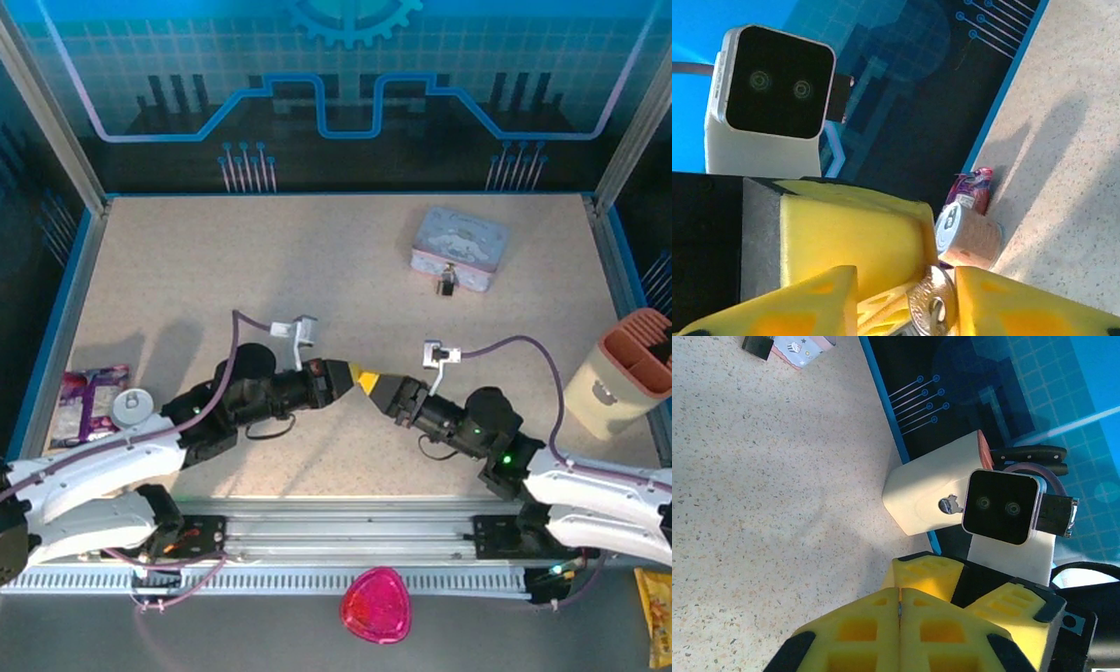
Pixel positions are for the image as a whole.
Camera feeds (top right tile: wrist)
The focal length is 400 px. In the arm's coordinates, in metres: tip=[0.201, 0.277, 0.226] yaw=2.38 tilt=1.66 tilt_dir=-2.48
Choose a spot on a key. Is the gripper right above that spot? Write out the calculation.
Key: at (930, 311)
Going straight down, the gripper lands at: (906, 288)
Error right in the image ~ 0.000 m
Error up in the image ~ -0.004 m
Image right, in the arm's axes = (cos(yaw), sin(yaw)) = (cos(2.38), sin(2.38)) = (-0.724, 0.690)
Image up, in the arm's axes = (-sin(yaw), cos(yaw)) = (-0.690, -0.724)
Move = error right * image right + error up * image up = 0.000 * (-0.724, 0.690) + (-0.004) * (-0.690, -0.724) = (0.003, 0.003) m
Target = tip + move = (0.201, 0.277) + (0.003, 0.003) = (0.204, 0.280) m
Distance to move = sqrt(0.003**2 + 0.003**2) = 0.004 m
Lined up (within 0.02 m)? 0.004 < 0.02, so yes
